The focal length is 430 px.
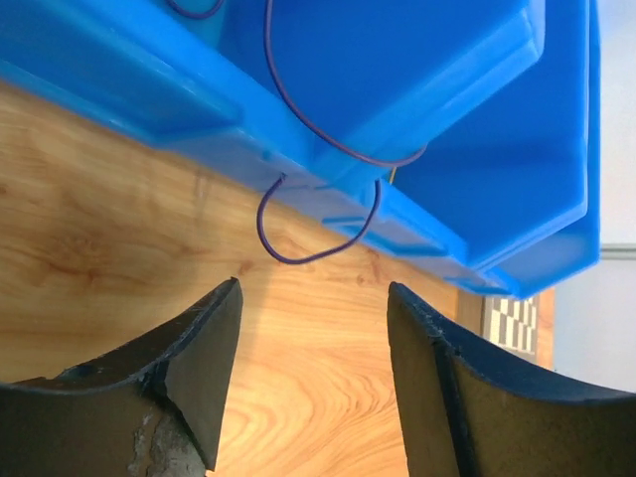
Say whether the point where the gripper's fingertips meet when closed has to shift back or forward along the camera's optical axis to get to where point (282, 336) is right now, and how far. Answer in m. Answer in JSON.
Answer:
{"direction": "forward", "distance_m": 0.051}

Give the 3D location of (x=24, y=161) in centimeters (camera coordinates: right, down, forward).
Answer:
(-7.9, -2.1, 11.4)

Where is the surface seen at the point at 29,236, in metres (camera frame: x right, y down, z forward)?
(-0.078, -0.001, 0.115)

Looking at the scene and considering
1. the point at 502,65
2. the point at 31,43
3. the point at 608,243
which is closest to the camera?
the point at 31,43

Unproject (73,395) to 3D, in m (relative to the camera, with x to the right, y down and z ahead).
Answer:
(-0.028, 0.018, 0.048)

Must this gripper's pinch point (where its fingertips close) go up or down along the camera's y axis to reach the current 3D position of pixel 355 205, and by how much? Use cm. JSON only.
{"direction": "up", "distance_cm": 3.0}

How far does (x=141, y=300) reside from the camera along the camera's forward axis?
142 mm

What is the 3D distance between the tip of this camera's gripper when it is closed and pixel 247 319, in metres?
0.046

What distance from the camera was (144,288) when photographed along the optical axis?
5.63 inches

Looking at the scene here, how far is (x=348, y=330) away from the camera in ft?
0.808

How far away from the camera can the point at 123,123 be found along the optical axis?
0.356ft

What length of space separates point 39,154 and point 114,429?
0.305 feet

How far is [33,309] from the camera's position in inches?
4.55

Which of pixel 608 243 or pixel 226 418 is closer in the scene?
pixel 226 418

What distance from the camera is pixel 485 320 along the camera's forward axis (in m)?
0.391

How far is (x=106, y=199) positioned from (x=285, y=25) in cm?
8.1

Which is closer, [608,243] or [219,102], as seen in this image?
[219,102]

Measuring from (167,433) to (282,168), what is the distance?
75mm

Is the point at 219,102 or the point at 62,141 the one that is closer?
the point at 219,102

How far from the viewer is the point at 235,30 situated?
159 millimetres

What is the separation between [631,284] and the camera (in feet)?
3.028

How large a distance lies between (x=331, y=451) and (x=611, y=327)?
0.938 metres

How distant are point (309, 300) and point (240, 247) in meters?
0.054

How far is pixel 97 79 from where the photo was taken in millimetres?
92

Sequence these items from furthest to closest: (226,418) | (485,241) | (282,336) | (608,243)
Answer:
(608,243) → (485,241) → (282,336) → (226,418)

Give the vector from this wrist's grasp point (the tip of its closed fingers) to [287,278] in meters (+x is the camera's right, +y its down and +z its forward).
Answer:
(-0.012, 0.000, 0.054)

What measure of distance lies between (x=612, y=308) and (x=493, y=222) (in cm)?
89.6
